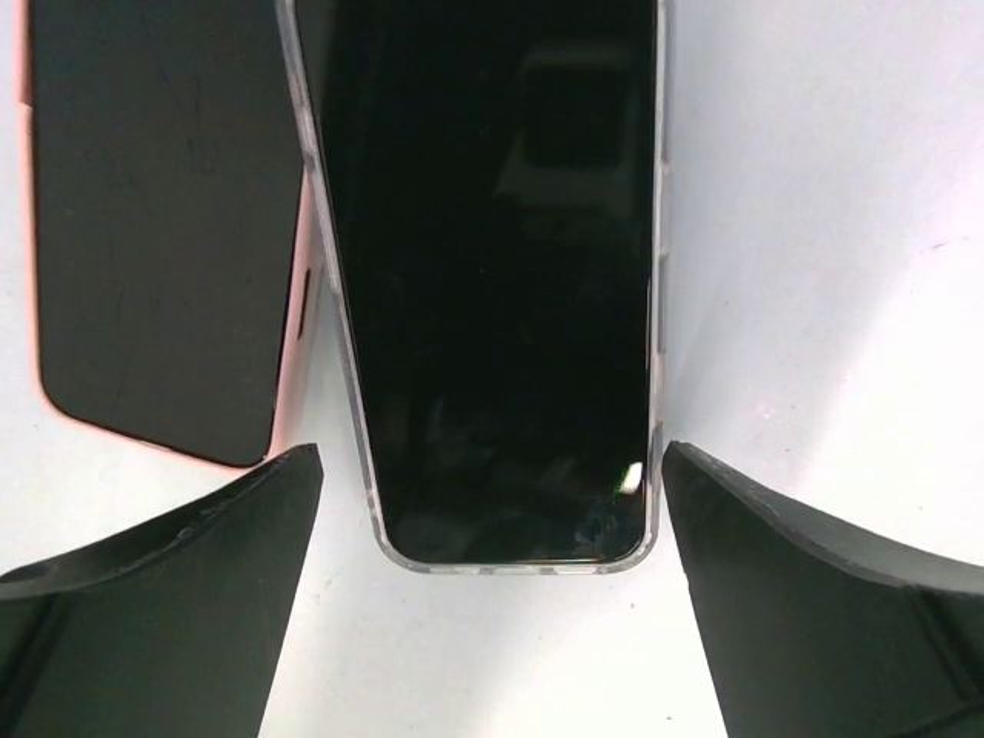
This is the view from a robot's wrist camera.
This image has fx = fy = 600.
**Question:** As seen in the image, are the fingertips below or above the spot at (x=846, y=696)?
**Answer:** above

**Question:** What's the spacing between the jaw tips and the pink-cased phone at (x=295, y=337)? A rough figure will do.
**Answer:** 5cm

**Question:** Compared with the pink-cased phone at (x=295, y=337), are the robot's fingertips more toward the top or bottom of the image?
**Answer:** bottom

